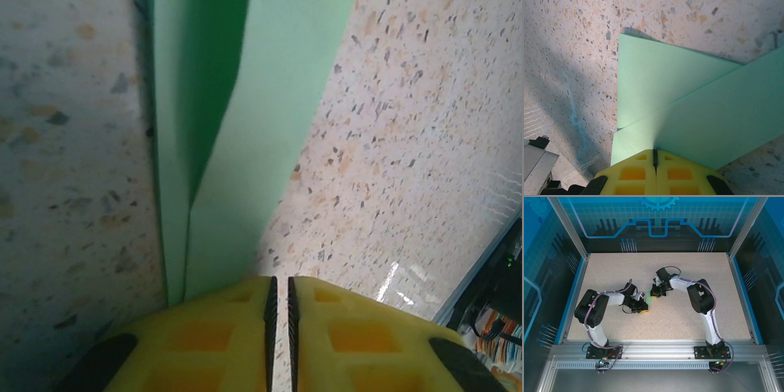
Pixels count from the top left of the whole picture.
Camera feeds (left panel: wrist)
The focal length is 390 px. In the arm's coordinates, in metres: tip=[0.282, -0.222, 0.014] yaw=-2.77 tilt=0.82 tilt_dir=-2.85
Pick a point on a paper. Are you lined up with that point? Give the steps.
Paper: pixel (227, 114)
Where the gripper would land, going straight down: (265, 282)
Error right in the picture ≈ -0.008 m
Error up in the picture ≈ 0.048 m
Picture right, in the arm's axes = (cos(yaw), sin(yaw)) = (cos(-2.77), sin(-2.77)) = (-0.932, -0.363)
Picture up, in the arm's axes = (-sin(yaw), cos(yaw)) = (0.363, -0.932)
Move = error right × picture right + error up × picture up = -0.008 × (-0.932, -0.363) + 0.048 × (0.363, -0.932) = (0.025, -0.042) m
Goal = tip + move = (0.282, -0.222) + (0.025, -0.042) = (0.307, -0.264) m
Length of the move = √(0.025² + (-0.042)²) = 0.049 m
Lined up (within 0.02 m)? 0.049 ≥ 0.02, so no
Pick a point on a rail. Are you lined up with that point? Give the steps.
Rail: pixel (504, 253)
Where the gripper would land, going straight down: (265, 282)
Error right in the picture ≈ 0.368 m
Error up in the picture ≈ -0.249 m, ignoring height (the point only appears above the landing spot because of the viewpoint)
Picture right, in the arm's axes = (cos(yaw), sin(yaw)) = (cos(-2.77), sin(-2.77)) = (-0.932, -0.363)
Picture up, in the arm's axes = (-sin(yaw), cos(yaw)) = (0.363, -0.932)
Move = error right × picture right + error up × picture up = 0.368 × (-0.932, -0.363) + (-0.249) × (0.363, -0.932) = (-0.433, 0.098) m
Goal = tip + move = (0.282, -0.222) + (-0.433, 0.098) = (-0.151, -0.124) m
Length of the move = √((-0.433)² + 0.098²) = 0.444 m
Lined up (within 0.02 m)? 0.444 ≥ 0.02, so no
